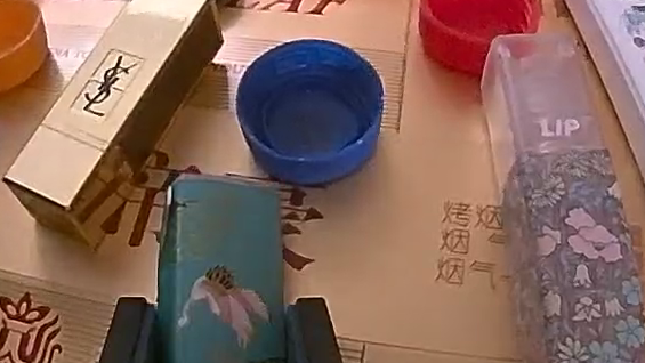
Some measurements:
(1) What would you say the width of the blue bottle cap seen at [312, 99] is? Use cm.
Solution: approximately 3.0 centimetres
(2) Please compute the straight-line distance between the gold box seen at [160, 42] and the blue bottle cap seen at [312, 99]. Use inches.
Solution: approximately 1.4 inches
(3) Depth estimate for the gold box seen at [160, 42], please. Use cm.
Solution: approximately 15.1 centimetres
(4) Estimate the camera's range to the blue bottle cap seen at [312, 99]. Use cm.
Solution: approximately 15.0 centimetres
